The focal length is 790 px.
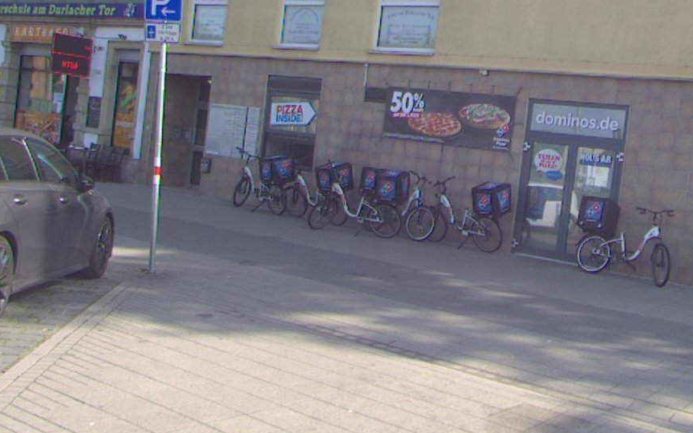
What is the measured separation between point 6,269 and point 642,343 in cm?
570

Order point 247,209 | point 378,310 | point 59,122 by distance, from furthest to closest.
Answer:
point 59,122
point 247,209
point 378,310

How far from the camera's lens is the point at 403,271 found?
11151 millimetres

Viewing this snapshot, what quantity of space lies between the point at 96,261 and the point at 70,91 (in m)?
20.4

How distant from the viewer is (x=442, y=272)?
11543 mm

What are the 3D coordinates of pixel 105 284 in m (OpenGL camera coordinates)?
(-2.38, -0.65, -8.63)

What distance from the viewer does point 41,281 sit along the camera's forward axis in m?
7.10

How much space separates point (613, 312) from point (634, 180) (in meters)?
4.09

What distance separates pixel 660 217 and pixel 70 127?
17769 millimetres

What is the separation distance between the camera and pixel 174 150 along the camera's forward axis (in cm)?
2159

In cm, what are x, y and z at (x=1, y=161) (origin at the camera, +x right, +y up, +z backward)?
(-254, 41, -649)

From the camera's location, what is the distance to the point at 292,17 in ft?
59.6

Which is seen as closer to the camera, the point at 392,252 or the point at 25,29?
the point at 392,252

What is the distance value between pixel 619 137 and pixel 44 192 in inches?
369

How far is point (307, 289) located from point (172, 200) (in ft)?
31.3

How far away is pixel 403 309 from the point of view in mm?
8683

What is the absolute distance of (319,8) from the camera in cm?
1752

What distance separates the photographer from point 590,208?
42.1 feet

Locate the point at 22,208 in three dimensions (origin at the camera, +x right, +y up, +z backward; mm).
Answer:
(-2429, 66, -6621)

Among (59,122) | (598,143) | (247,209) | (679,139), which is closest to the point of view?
(679,139)

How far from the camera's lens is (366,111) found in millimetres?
16571

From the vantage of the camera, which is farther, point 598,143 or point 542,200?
point 542,200

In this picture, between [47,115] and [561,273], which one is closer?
[561,273]
